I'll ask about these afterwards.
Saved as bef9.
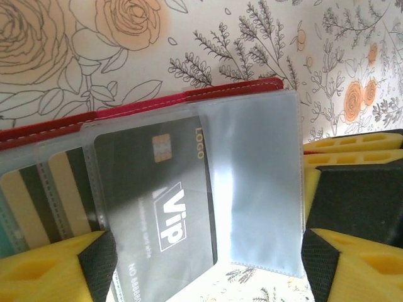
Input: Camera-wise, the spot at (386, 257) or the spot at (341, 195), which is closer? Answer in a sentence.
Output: Between the spot at (341, 195) and the spot at (386, 257), the nearer to the camera turns out to be the spot at (386, 257).
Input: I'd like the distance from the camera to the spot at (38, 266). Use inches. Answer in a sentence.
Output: The camera is separated from the spot at (38, 266) by 2.8 inches.
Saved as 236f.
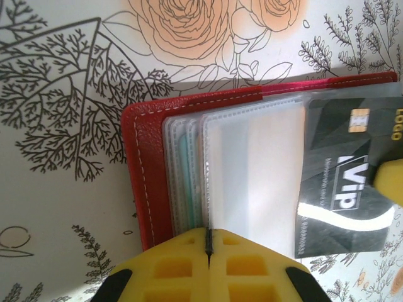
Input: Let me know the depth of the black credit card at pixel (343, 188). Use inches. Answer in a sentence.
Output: The camera sees the black credit card at pixel (343, 188) at a depth of 4.8 inches.
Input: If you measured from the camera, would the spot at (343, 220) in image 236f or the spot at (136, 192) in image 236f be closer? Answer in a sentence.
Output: Measured from the camera, the closer of the spot at (343, 220) in image 236f and the spot at (136, 192) in image 236f is the spot at (136, 192) in image 236f.
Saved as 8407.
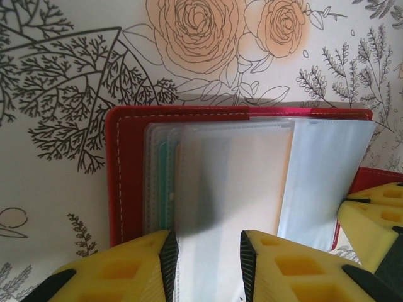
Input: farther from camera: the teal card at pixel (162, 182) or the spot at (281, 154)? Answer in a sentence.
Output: As for the teal card at pixel (162, 182) and the spot at (281, 154), the farther away is the spot at (281, 154).
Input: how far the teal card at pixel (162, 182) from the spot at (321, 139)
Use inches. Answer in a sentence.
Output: Between the teal card at pixel (162, 182) and the spot at (321, 139), the distance is 3.5 inches.
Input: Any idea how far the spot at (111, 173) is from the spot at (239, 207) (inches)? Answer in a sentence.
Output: The straight-line distance between the spot at (111, 173) and the spot at (239, 207) is 2.3 inches.
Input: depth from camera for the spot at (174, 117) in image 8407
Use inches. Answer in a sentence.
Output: The z-distance from the camera to the spot at (174, 117) in image 8407 is 3.4 inches.
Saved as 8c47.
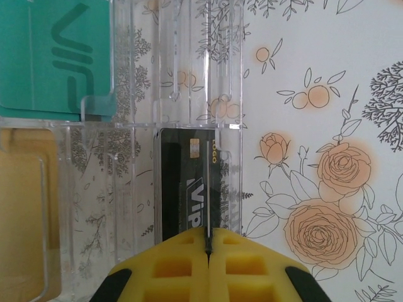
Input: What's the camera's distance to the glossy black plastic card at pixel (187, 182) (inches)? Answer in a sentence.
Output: The glossy black plastic card at pixel (187, 182) lies at roughly 5.3 inches from the camera.
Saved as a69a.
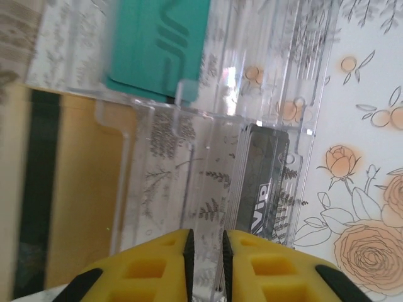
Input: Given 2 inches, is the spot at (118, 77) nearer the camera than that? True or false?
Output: false
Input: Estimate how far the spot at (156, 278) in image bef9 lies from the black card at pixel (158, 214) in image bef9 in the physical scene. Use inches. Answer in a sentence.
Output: The direct distance between the black card at pixel (158, 214) in image bef9 and the spot at (156, 278) in image bef9 works out to 1.2 inches.
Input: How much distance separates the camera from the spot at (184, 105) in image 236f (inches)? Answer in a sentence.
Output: From the lens, the spot at (184, 105) in image 236f is about 3.2 inches away.
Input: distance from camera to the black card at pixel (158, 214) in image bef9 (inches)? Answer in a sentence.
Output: From where the picture was taken, the black card at pixel (158, 214) in image bef9 is about 4.2 inches away.
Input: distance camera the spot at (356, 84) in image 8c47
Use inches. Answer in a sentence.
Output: Relative to the camera, the spot at (356, 84) in image 8c47 sits at a depth of 5.2 inches.
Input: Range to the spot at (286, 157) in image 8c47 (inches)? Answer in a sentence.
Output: The distance between the lens and the spot at (286, 157) in image 8c47 is 5.9 inches.
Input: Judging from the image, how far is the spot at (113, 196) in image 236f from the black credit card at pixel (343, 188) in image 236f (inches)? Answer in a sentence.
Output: The 3D distance between the spot at (113, 196) in image 236f and the black credit card at pixel (343, 188) in image 236f comes to 4.3 inches.
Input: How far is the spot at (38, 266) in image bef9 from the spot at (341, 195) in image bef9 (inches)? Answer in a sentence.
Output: The spot at (38, 266) in image bef9 and the spot at (341, 195) in image bef9 sit about 4.4 inches from each other.
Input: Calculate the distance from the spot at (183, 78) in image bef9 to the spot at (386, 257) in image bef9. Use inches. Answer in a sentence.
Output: From the spot at (183, 78) in image bef9 to the spot at (386, 257) in image bef9 it is 4.0 inches.
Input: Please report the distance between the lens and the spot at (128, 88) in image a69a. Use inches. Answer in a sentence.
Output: Measured from the camera, the spot at (128, 88) in image a69a is 4.2 inches away.
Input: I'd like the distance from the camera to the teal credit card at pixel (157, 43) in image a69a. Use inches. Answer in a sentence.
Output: Seen from the camera, the teal credit card at pixel (157, 43) in image a69a lies at a depth of 4.4 inches.
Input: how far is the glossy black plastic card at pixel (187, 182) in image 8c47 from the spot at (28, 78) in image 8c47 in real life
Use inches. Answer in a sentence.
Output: distance from the spot at (28, 78) in image 8c47 to the glossy black plastic card at pixel (187, 182) in image 8c47 is roughly 3.4 inches
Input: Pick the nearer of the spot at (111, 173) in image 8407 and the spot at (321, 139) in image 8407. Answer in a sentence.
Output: Depth-wise, of the spot at (111, 173) in image 8407 and the spot at (321, 139) in image 8407, the nearer is the spot at (111, 173) in image 8407.
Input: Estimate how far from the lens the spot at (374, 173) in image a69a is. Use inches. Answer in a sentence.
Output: The estimated depth of the spot at (374, 173) in image a69a from the camera is 5.5 inches.
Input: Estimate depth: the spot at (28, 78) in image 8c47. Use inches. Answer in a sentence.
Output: The spot at (28, 78) in image 8c47 sits 4.1 inches from the camera.
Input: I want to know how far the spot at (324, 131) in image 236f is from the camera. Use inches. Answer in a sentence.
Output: Judging by eye, the spot at (324, 131) in image 236f is 4.4 inches from the camera.
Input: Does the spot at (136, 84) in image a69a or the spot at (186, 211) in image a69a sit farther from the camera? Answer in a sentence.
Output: Between the spot at (136, 84) in image a69a and the spot at (186, 211) in image a69a, the greater distance from the camera belongs to the spot at (186, 211) in image a69a.
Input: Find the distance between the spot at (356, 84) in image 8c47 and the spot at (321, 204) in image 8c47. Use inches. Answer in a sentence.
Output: From the spot at (356, 84) in image 8c47 to the spot at (321, 204) in image 8c47 it is 2.7 inches.
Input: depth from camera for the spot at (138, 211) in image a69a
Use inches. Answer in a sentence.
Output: The spot at (138, 211) in image a69a appears at a camera distance of 8.6 inches.
